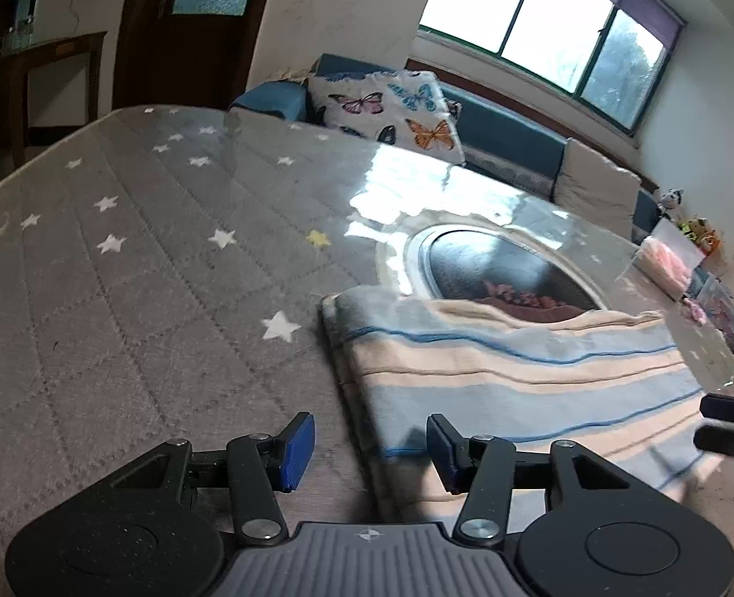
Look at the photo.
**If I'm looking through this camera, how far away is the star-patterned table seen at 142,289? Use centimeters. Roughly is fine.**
20 centimeters from the camera.

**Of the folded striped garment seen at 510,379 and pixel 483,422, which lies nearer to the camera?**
That would be pixel 483,422.

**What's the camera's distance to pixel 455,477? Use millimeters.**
Looks like 102 millimeters.

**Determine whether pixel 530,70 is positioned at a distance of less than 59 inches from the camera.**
no

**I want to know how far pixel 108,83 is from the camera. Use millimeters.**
I'd estimate 1503 millimeters.

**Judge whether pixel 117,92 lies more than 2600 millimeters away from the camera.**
no

